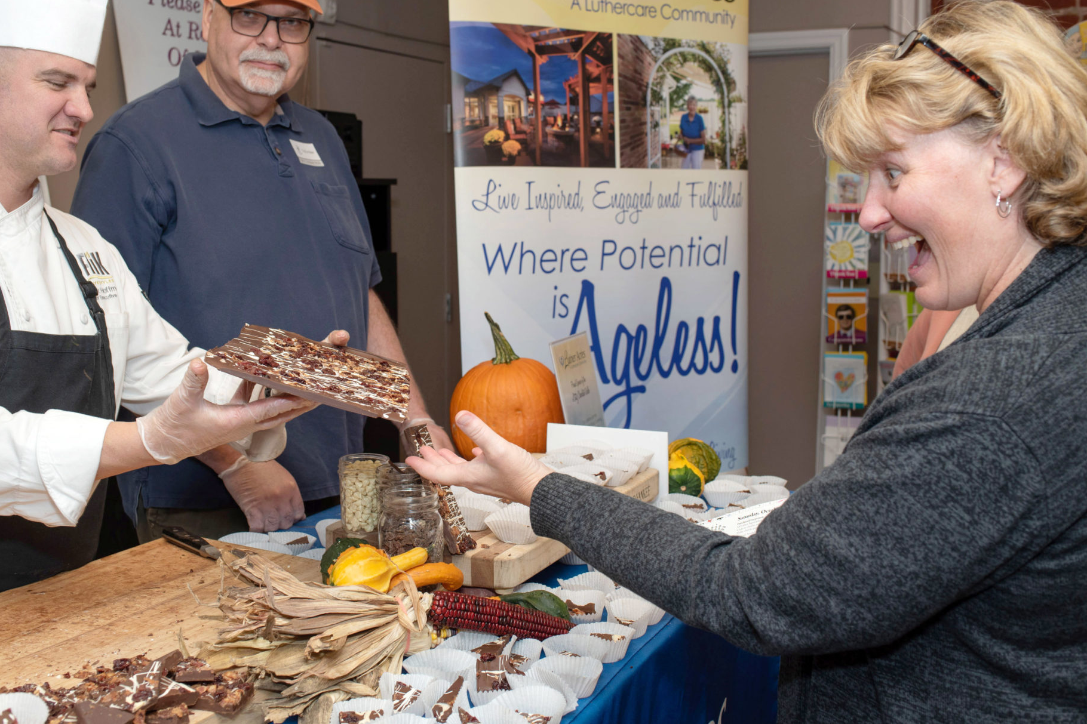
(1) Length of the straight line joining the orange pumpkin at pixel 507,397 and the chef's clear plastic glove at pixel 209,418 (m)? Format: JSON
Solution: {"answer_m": 0.92}
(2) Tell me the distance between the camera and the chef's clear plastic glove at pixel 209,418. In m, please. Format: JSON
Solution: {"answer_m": 1.61}
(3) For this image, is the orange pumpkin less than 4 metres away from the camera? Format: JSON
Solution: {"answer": true}
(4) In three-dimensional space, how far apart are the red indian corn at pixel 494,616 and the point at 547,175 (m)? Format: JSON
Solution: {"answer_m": 1.60}
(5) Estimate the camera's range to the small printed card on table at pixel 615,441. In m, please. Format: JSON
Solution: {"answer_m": 2.15}
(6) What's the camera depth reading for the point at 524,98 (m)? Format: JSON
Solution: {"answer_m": 2.98}
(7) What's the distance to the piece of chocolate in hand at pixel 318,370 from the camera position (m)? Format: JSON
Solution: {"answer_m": 1.64}
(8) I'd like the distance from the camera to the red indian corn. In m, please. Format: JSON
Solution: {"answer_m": 1.58}
